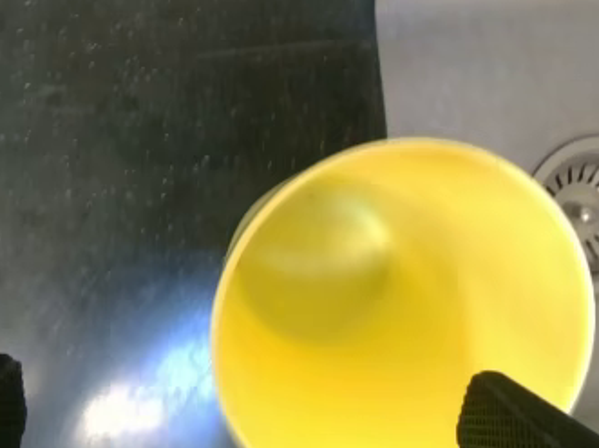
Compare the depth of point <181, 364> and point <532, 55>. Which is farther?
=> point <532, 55>
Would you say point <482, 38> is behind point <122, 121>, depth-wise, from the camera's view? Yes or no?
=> yes
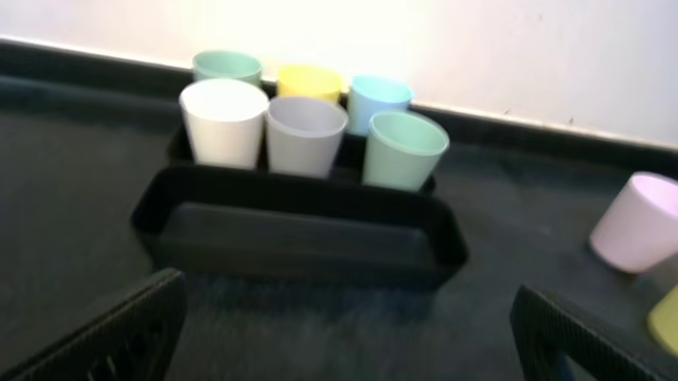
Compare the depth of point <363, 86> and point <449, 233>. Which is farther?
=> point <363, 86>
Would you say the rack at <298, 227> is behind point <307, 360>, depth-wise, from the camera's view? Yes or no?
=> yes
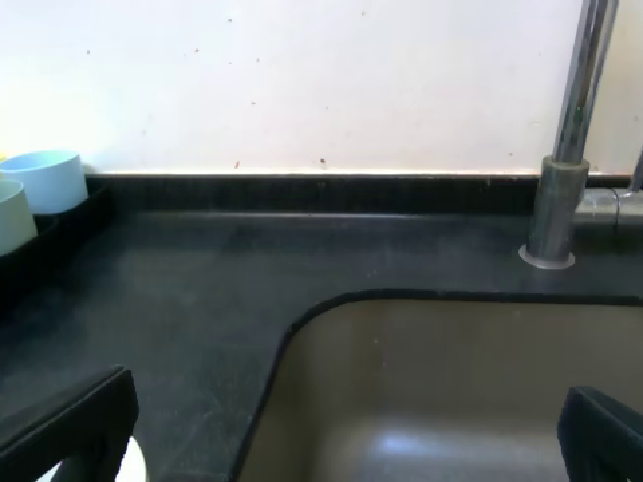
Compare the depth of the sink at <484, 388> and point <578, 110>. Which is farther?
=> the sink at <484, 388>
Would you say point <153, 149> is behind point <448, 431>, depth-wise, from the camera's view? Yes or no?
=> yes
